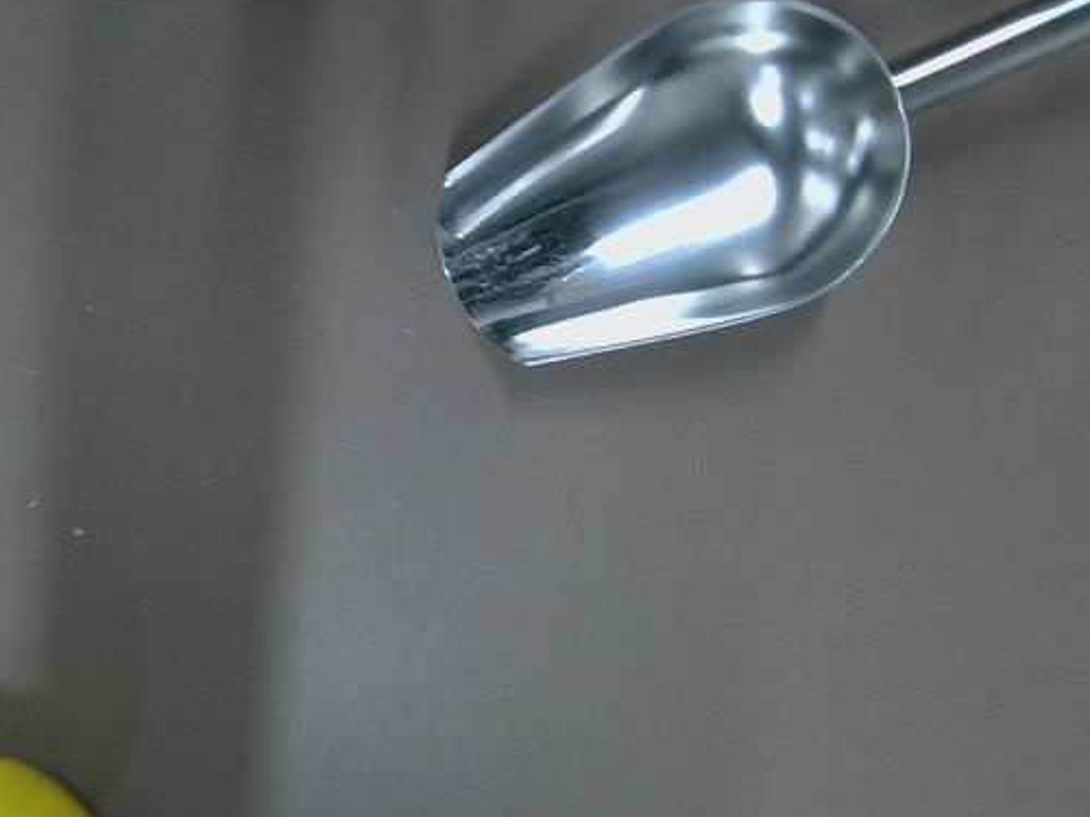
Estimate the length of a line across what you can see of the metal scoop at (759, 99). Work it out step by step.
True span ≈ 9.2 cm
Endpoints: (702, 5), (859, 261)
Apparent span = sqrt((859 - 702)^2 + (261 - 5)^2) = 300 px
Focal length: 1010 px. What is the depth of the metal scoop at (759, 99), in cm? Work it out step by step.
Distance = focal length * true span / apparent span = 1010 * 9.2 / 300 = 31.0 cm
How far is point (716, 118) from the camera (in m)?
0.320
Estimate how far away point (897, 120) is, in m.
0.296
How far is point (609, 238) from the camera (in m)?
0.331
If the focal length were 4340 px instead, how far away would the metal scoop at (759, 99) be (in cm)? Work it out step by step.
Distance = focal length * true span / apparent span = 4340 * 9.2 / 300 = 133.1 cm
